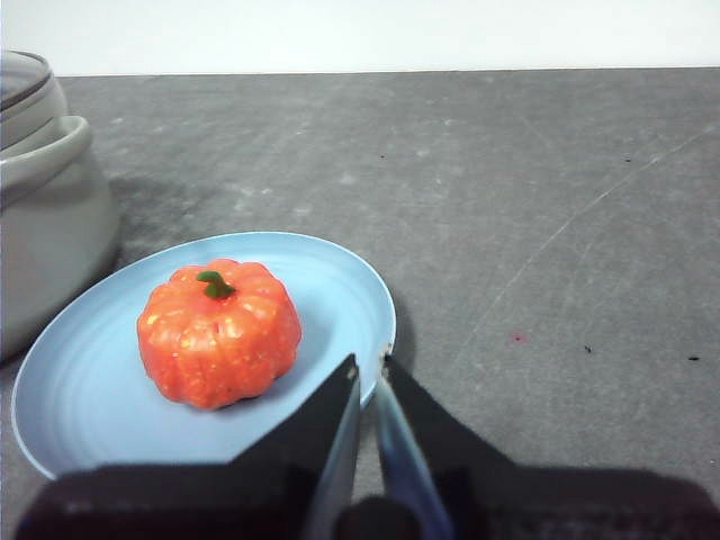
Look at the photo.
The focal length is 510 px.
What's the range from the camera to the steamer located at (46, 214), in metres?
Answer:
0.282 meters
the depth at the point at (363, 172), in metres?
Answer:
0.478 meters
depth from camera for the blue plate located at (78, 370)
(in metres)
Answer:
0.286 meters
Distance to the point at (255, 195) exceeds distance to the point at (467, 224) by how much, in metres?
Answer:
0.067 meters
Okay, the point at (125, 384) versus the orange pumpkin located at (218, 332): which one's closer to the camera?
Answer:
the orange pumpkin located at (218, 332)
